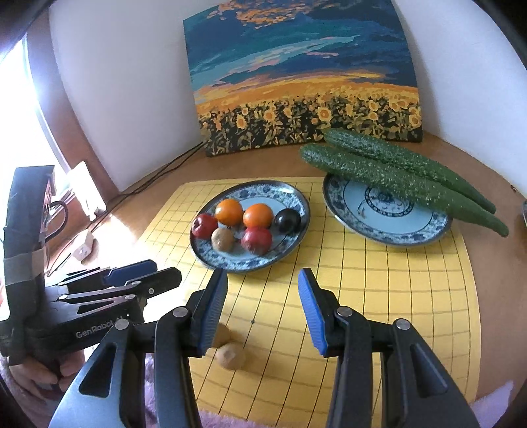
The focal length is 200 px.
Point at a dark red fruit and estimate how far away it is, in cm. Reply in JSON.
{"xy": [204, 225], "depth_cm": 22.3}
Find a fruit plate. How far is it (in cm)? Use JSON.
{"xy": [279, 195], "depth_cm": 26.9}
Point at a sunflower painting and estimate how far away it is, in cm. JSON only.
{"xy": [279, 71], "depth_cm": 32.1}
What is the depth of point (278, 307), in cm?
17.0
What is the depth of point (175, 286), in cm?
15.5
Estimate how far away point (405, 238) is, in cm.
16.9
